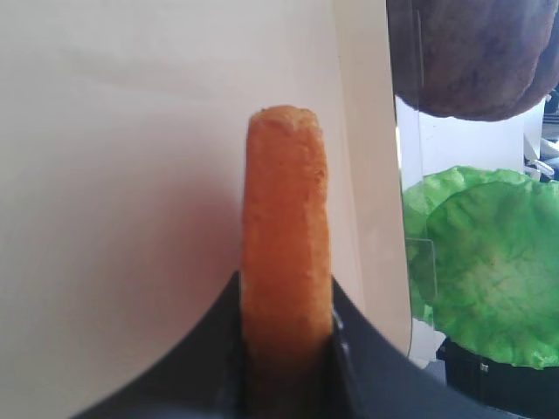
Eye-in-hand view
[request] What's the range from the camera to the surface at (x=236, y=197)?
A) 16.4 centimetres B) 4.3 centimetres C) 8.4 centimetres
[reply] A)
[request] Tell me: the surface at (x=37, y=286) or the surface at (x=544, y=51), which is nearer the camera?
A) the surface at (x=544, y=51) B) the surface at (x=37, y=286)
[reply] B)
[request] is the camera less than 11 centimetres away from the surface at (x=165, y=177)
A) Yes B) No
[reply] B)
